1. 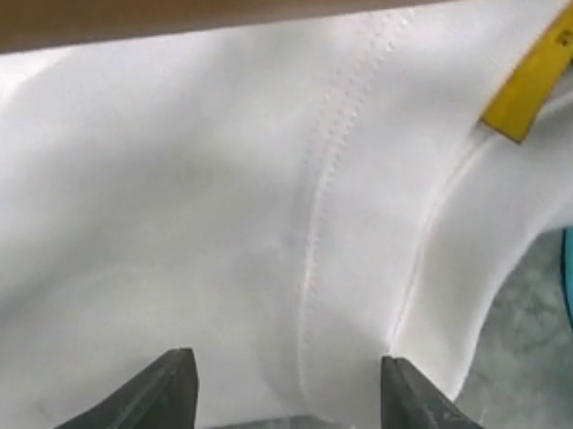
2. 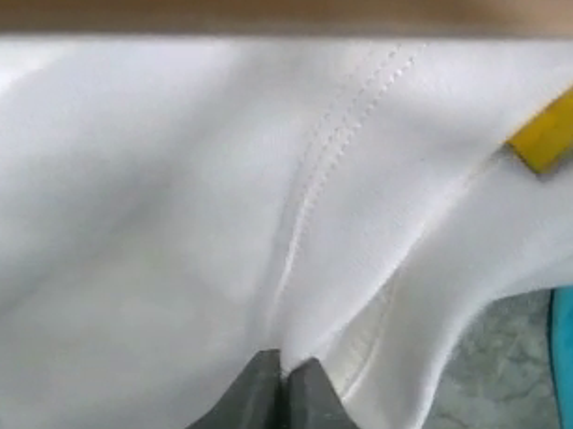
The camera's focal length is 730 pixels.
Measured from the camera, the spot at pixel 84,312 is 7.1 inches away.
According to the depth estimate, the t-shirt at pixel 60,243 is 6.9 inches from the camera.
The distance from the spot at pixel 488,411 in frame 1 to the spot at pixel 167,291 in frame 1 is 8.1 inches.
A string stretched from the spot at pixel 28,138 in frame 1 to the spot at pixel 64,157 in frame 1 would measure 0.4 inches.
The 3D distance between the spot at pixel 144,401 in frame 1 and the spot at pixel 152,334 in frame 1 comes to 4.0 inches.
